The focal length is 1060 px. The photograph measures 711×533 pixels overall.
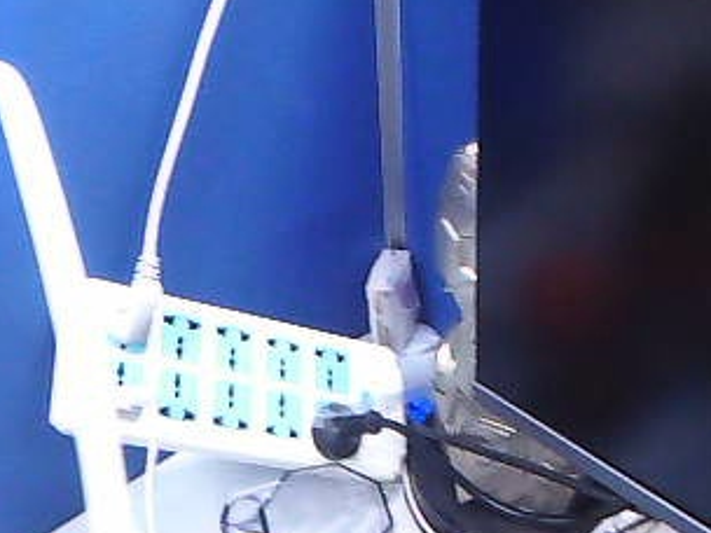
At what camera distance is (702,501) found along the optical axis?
54.0cm

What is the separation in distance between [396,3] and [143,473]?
401 mm

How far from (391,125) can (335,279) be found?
5.43 inches

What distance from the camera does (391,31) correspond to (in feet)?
2.549

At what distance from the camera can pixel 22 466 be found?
72.6cm

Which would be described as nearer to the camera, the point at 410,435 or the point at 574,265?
the point at 574,265

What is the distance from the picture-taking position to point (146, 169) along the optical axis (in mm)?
683

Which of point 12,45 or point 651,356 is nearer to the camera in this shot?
point 651,356

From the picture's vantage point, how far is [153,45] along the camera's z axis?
0.644m

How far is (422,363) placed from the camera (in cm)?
88.8

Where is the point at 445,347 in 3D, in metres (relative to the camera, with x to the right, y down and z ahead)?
(0.061, 0.055, 0.753)

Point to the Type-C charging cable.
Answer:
(31, 164)

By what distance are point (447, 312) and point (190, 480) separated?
250 millimetres

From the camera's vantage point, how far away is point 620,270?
0.499 metres

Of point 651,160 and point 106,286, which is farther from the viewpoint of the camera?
point 106,286

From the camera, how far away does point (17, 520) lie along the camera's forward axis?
2.450 ft

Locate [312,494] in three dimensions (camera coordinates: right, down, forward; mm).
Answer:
(-29, 148, 702)

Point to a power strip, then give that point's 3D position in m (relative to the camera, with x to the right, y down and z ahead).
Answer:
(225, 382), at (-0.087, 0.078, 0.713)

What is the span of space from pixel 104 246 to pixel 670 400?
0.358m
